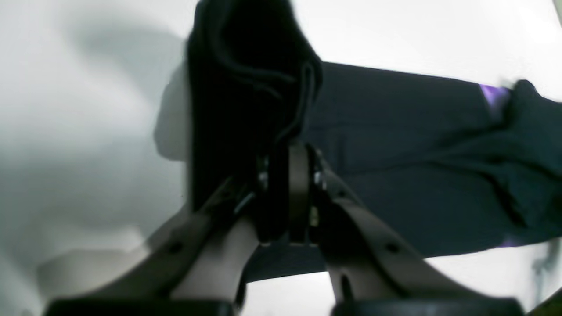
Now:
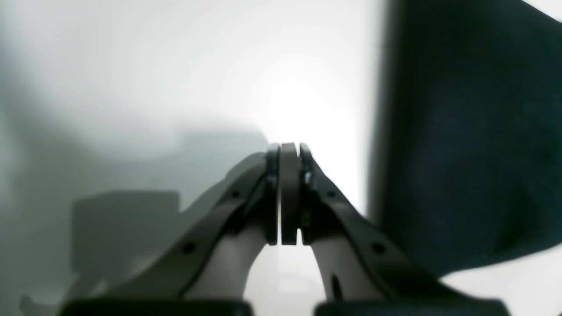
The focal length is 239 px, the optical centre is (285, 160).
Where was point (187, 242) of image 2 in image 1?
on the gripper
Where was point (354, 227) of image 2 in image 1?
on the gripper
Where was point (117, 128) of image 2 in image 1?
[144, 176]
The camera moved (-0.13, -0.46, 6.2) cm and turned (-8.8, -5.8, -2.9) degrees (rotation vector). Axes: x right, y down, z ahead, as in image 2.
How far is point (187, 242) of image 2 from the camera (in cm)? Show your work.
In image 1: it moves with the camera, so can't triangulate
Depth by eye: about 6.5 cm
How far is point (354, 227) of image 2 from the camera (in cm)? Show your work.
In image 1: it moves with the camera, so can't triangulate
Depth by eye: about 7.0 cm
